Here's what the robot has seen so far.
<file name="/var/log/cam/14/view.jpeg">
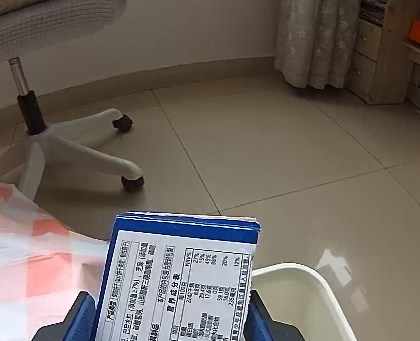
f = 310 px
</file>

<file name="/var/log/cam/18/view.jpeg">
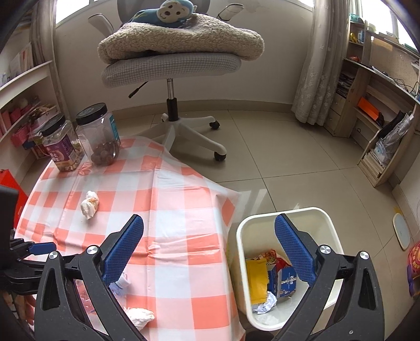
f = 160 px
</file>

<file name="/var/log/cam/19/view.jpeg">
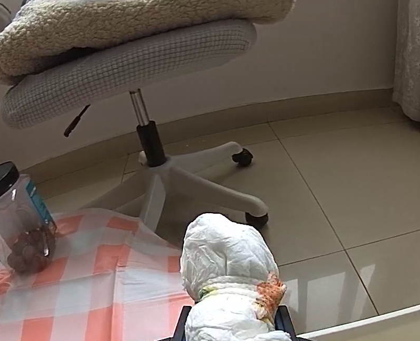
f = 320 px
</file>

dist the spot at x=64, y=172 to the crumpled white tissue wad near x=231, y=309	142.7 cm
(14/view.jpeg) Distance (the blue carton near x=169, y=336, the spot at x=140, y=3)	124.6 cm
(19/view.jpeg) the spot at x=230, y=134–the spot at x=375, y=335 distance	108.6 cm
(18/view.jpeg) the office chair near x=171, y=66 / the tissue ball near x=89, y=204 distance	40.1 cm
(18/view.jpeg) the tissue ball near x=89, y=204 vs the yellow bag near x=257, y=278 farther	The yellow bag
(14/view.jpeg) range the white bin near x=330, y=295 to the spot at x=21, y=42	54.1 cm
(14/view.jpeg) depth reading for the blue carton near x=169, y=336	9.2 cm
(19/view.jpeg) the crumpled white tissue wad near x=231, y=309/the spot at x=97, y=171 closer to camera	The crumpled white tissue wad near x=231, y=309
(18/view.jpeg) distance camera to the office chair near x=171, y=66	36.9 cm
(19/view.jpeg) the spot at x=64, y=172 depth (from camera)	135.5 cm
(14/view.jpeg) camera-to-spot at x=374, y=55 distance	114.5 cm
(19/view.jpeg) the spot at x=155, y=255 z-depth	45.2 cm
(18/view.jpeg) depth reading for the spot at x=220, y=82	111.6 cm
